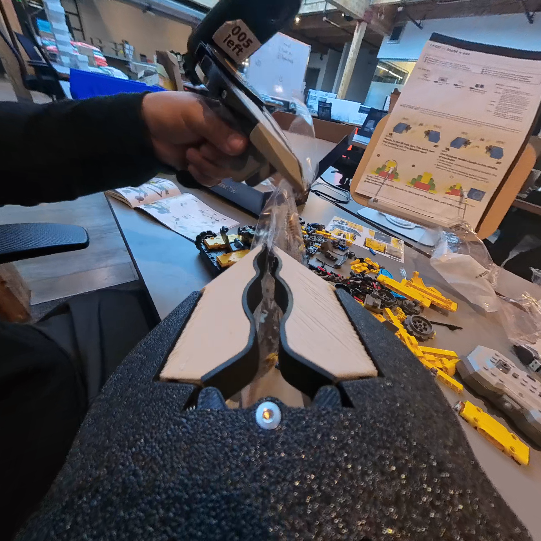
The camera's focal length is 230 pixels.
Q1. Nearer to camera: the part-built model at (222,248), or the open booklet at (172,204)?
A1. Of the part-built model at (222,248) and the open booklet at (172,204), the one in front from the camera's view is the part-built model.

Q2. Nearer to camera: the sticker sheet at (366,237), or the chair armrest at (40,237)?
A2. Of the sticker sheet at (366,237) and the chair armrest at (40,237), the one in front from the camera's view is the chair armrest.

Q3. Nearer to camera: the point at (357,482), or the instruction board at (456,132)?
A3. Of the point at (357,482) and the instruction board at (456,132), the one in front from the camera's view is the point at (357,482).

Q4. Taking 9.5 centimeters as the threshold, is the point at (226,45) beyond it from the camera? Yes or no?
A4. Yes.

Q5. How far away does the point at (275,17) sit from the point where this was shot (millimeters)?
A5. Looking through the camera, the point at (275,17) is about 201 millimeters away.

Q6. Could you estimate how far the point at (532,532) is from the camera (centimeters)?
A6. Looking through the camera, the point at (532,532) is about 18.2 centimeters away.

